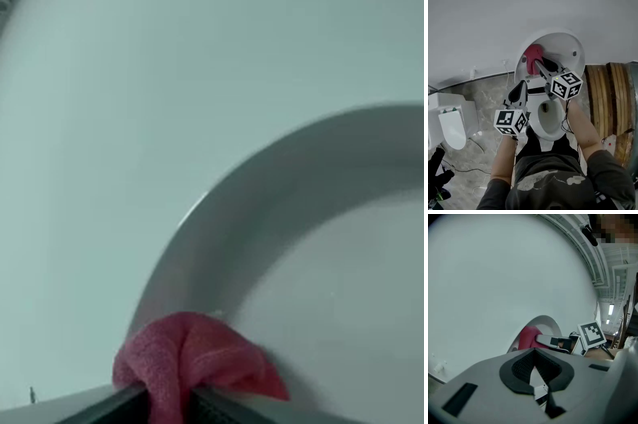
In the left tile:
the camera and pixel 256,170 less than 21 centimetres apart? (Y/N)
Y

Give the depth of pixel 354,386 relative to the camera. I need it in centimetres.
10.3 centimetres

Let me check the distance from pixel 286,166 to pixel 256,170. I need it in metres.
0.017 metres

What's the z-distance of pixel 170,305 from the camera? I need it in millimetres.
155 millimetres

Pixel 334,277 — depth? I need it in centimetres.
12.7 centimetres

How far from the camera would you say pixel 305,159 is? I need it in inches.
5.4 inches

